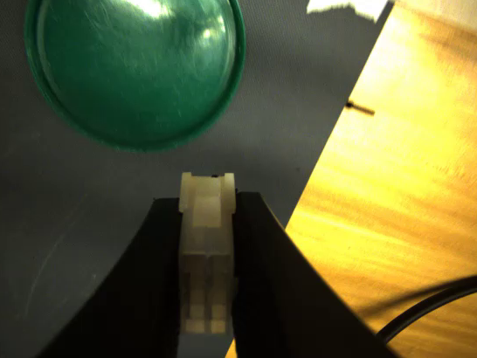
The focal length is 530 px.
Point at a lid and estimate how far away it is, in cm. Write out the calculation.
Location: (134, 43)
Edge pixels: (25, 46), (245, 46)
Size in the image = 245 − 25 = 220 px
Real size ≈ 8.0 cm
Depth = focal length × real size / size in the image = 530 × 8.0 / 220 = 19.3 cm
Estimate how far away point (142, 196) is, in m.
0.221
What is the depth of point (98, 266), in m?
0.232
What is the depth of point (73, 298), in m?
0.236
